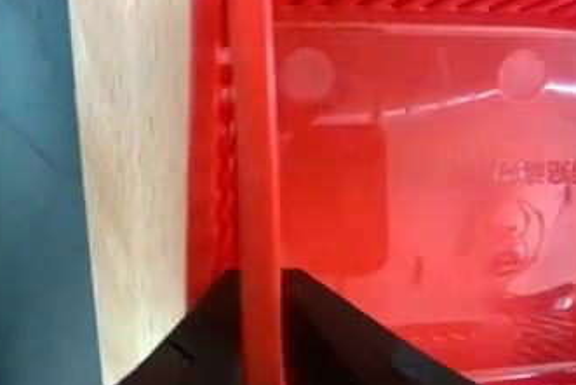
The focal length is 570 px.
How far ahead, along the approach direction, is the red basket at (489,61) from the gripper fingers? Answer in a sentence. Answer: The approach-axis offset between the TCP and the red basket at (489,61) is 66 mm.
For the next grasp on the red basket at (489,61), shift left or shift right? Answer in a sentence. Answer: Aligning the TCP with the red basket at (489,61) requires a shift to the right.
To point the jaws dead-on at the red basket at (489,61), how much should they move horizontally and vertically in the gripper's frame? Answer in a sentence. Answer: The in-plane displacement from the gripper axis to the red basket at (489,61) amounts to 65 mm right and 37 mm up.
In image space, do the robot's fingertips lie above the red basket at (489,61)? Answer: No.
